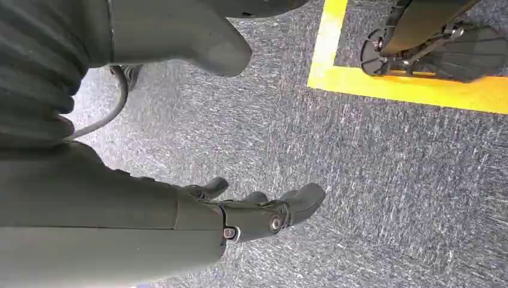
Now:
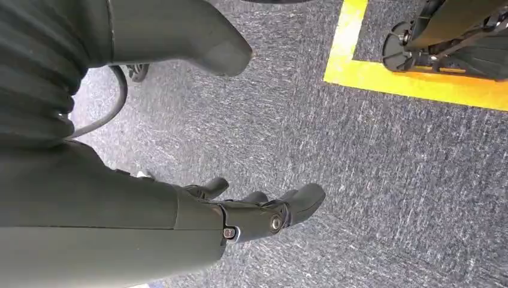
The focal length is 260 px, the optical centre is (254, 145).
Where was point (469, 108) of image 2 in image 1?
[441, 108]
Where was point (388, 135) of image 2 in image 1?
[369, 136]
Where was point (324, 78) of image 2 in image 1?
[308, 84]
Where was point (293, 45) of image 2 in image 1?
[278, 53]
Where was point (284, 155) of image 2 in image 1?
[272, 159]
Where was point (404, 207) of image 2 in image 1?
[387, 205]
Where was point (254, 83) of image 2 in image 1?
[241, 90]
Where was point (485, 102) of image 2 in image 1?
[455, 102]
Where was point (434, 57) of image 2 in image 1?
[406, 62]
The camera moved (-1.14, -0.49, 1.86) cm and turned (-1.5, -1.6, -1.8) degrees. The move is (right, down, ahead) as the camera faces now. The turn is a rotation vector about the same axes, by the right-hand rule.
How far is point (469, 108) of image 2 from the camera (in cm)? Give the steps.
Match in image 1: (441, 108)
Lens distortion: small
With the camera's turn undone = (441, 108) rotated by (1.5, 1.6, 1.8) degrees = (454, 106)
Shift in x = 454 - 469 = -15 px
Pixels from centre = 454 - 254 = 200 px
Depth = (focal length · move right - pixels from centre · move ahead) / shift = (260 · (-1.14) - 200 · 1.86) / (-15) = (-296.4 - 372) / (-15) = -668.4 / (-15) = 44.6 cm
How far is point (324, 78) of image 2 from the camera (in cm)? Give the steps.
Match in image 1: (308, 84)
Lens distortion: small
With the camera's turn undone = (308, 84) rotated by (1.5, 1.6, 1.8) degrees = (318, 78)
Shift in x = 318 - 324 = -6 px, too small to triangulate
Estimated depth ≈ 63.7 cm
